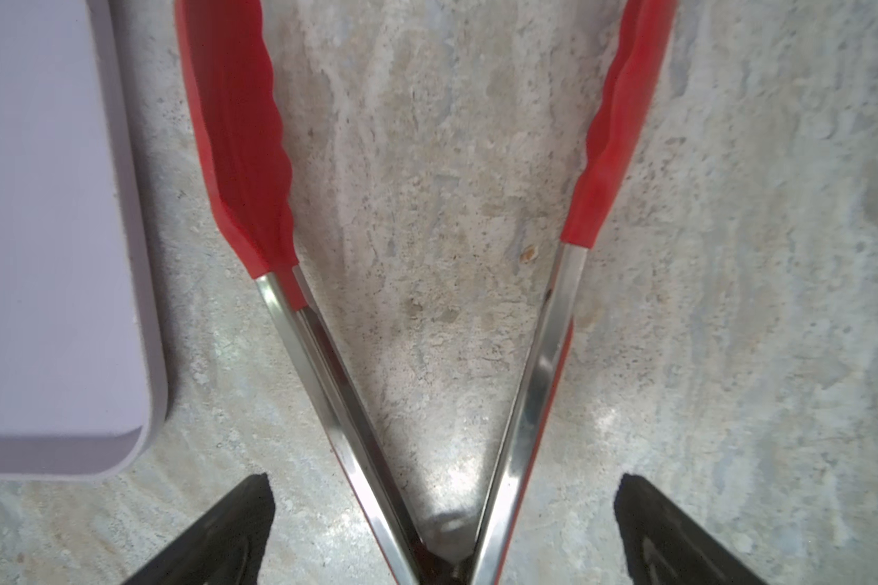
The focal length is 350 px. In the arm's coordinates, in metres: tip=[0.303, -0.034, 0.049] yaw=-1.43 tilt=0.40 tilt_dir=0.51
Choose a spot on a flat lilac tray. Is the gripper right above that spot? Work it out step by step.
Flat lilac tray: at (36, 228)
Spot straight below the gripper: (452, 432)
Gap right in the picture ~ -0.160 m
Gap up in the picture ~ 0.072 m
Picture right, in the arm's axes = (cos(yaw), sin(yaw)) = (cos(-1.43), sin(-1.43)) = (0.140, -0.990)
Picture up, in the arm's axes = (-sin(yaw), cos(yaw)) = (0.990, 0.140)
Move = gap right * picture right + gap up * picture up = -0.160 * (0.140, -0.990) + 0.072 * (0.990, 0.140) = (0.049, 0.168) m
New position = tip + move = (0.303, -0.034) + (0.049, 0.168) = (0.352, 0.134) m
Distance to move = sqrt(0.049**2 + 0.168**2) = 0.175 m
Lined up (within 0.02 m)? 0.175 >= 0.02, so no
